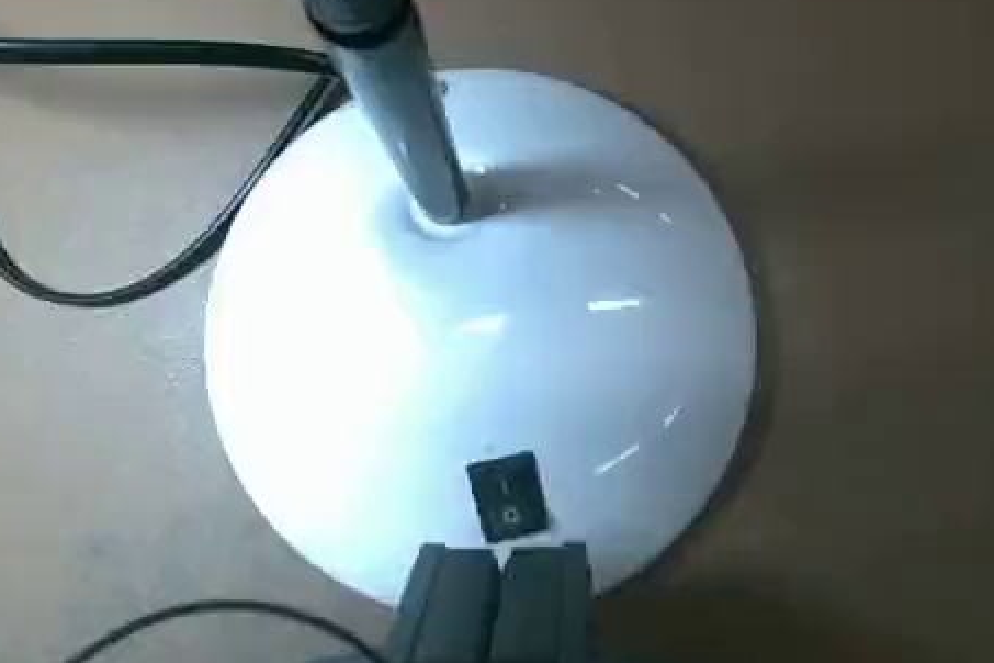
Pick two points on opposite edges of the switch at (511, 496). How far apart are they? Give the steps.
Real size ≈ 1.6 cm
Opposite edges: (474, 505), (543, 489)
Size in the image = √((543 - 474)² + (505 - 489)²) = 71 px
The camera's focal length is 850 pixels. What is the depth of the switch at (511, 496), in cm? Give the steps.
Depth = focal length × real size / size in the image = 850 × 1.6 / 71 = 19.2 cm
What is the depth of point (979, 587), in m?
0.22
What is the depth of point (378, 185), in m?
0.21
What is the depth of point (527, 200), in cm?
20.9
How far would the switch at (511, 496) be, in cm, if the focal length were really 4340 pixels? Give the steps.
Depth = focal length × real size / size in the image = 4340 × 1.6 / 71 = 97.8 cm
